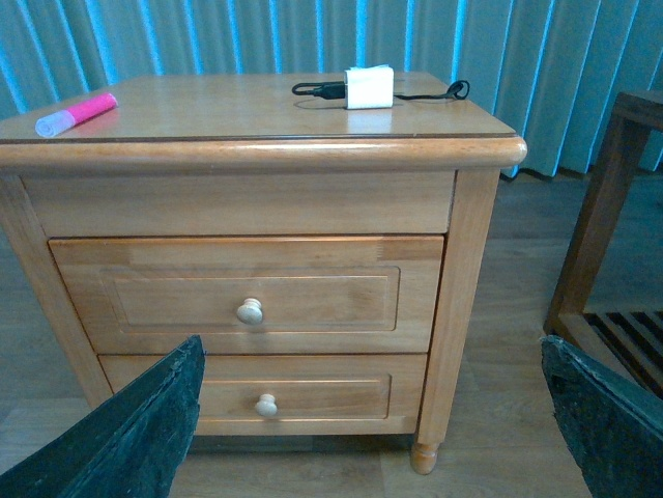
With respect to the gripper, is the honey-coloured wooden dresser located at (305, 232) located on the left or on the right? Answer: left
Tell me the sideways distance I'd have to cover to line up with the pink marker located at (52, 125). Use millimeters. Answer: 238mm to the left
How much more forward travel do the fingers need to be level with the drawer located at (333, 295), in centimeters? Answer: 26cm
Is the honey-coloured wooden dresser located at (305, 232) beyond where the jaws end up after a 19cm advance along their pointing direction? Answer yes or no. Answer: yes
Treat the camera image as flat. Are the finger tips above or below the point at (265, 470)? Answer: above
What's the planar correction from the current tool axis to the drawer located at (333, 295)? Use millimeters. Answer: 8mm to the left, 172mm down
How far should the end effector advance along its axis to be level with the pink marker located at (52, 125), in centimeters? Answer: 27cm
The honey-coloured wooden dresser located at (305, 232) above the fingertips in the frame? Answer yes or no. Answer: yes
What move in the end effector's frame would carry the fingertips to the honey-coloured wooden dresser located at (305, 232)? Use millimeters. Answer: 33mm to the left, 102mm down, 260mm forward
